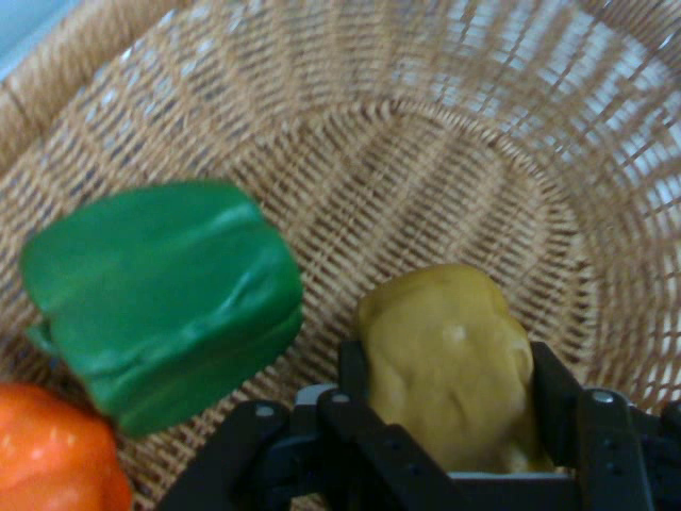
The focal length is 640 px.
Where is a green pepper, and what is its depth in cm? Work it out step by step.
Pixel: (164, 287)
Edges: (64, 359), (267, 224)
Size in pixels = sqrt((267 - 64)^2 + (359 - 224)^2) = 244 px
True size ≈ 7.3 cm
Depth = focal length * true size / size in pixels = 640 * 7.3 / 244 = 19.1 cm
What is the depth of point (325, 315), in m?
0.255
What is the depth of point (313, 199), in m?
0.273
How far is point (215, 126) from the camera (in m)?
0.275
